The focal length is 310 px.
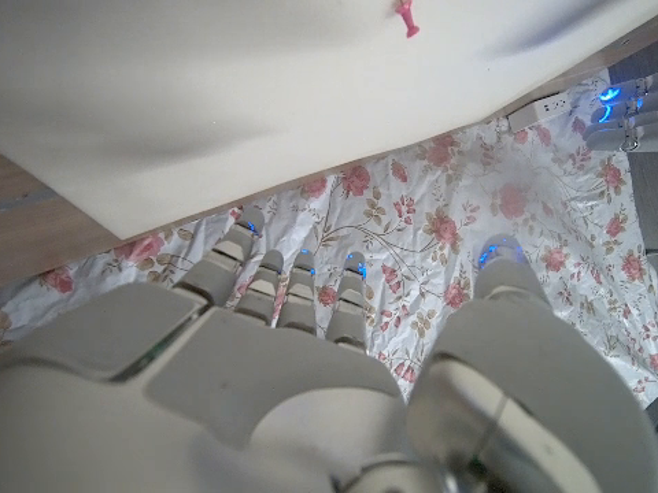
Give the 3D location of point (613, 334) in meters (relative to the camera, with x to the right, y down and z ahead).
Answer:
(0.733, 0.211, 0.740)

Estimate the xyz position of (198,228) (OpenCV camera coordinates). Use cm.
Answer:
(-20.8, -2.6, 50.6)

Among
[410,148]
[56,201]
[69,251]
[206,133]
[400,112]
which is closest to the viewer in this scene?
[206,133]

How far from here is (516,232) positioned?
0.674 meters

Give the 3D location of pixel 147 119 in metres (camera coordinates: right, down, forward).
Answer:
(-0.089, -0.057, 0.159)

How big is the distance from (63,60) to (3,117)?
1.47 inches

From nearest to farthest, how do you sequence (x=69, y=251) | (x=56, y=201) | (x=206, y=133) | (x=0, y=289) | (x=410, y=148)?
(x=206, y=133) → (x=56, y=201) → (x=69, y=251) → (x=0, y=289) → (x=410, y=148)

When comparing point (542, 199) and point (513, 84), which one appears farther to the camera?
point (542, 199)

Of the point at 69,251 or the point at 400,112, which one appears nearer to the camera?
the point at 400,112

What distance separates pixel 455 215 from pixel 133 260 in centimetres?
58.4

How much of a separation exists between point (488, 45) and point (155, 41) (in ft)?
0.771

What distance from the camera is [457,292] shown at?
62.2 cm

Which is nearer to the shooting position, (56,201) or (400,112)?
(56,201)

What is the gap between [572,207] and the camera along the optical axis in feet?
2.578

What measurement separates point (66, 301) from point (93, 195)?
0.322 meters

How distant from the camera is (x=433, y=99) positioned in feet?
1.039

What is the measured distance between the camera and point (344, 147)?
0.361 m

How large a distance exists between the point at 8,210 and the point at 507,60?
0.417 meters

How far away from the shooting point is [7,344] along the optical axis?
42.2 centimetres

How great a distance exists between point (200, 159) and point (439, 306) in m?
0.528

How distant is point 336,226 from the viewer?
0.577m

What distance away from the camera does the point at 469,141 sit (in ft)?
2.292

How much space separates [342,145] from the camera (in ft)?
1.151
